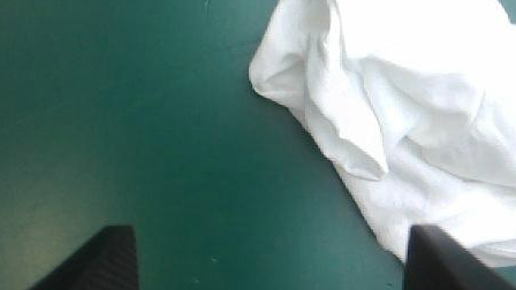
The distance separating the white cloth at (460, 120) from the fingertips is 169 millimeters.
